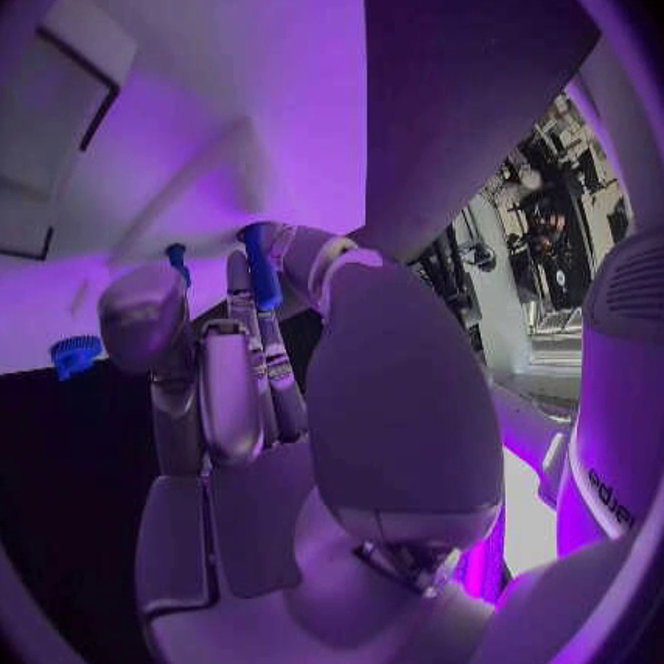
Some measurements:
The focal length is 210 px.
front-most of the small blue peg seen at column 263, row 272, the point at column 139, row 199: The point at column 139, row 199.
camera range to the point at column 249, row 241: 11 centimeters.
far object the point at column 461, row 120 vs the point at column 190, row 176: The point at column 461, row 120.
the point at column 321, row 181 distance from viewpoint: 12 centimeters.
the point at column 456, row 274 distance from lens: 54 centimeters.
depth reading for the point at column 215, row 294: 20 centimeters.
direct distance the point at column 139, row 199–the small blue peg seen at column 263, row 272: 7 centimeters.
